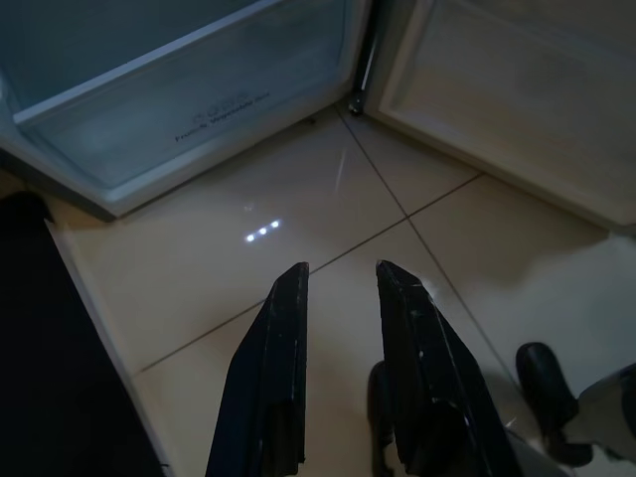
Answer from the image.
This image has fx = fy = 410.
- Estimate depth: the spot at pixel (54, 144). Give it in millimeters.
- 456 mm
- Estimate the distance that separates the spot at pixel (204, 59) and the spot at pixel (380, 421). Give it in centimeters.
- 57.2 cm
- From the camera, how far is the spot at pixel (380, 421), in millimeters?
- 631 mm
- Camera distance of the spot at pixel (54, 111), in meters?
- 0.417 m
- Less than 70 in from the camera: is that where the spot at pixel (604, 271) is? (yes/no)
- yes
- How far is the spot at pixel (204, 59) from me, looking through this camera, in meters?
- 0.476 m
